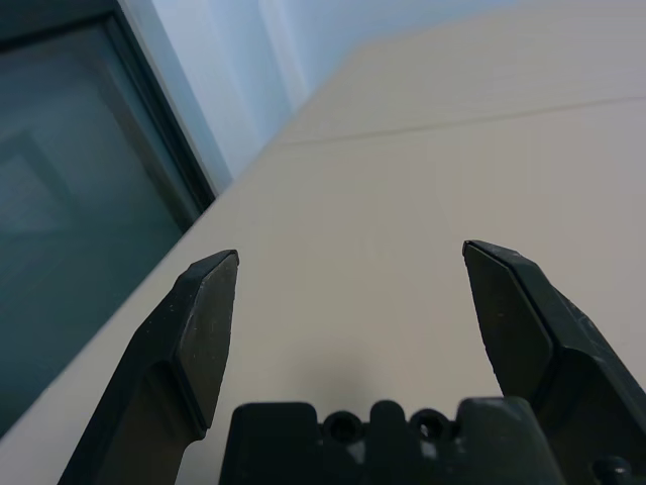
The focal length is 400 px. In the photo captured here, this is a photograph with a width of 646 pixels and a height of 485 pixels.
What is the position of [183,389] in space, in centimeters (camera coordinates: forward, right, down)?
(8.1, -3.0, 3.1)

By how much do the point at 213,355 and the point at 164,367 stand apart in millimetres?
21

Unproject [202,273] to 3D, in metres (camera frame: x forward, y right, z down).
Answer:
(0.101, -0.032, 0.008)

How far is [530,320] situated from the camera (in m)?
0.085

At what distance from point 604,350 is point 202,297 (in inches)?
3.33

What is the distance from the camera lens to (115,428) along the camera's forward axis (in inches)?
2.55

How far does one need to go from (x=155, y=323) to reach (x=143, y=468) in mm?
28

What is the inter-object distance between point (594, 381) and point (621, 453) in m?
0.011

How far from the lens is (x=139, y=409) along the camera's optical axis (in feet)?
0.233

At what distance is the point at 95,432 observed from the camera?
65 millimetres

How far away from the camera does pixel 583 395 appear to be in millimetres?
72

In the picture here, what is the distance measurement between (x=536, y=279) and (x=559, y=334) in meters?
0.019

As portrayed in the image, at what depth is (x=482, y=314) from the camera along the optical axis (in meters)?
0.110

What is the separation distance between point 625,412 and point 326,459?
0.162 feet

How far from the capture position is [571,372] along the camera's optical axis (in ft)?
0.244

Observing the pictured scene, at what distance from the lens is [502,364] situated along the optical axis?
9.7 cm

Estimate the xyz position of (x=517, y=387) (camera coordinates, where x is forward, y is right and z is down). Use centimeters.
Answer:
(8.9, 4.3, 3.3)

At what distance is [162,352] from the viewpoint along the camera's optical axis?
0.255 feet
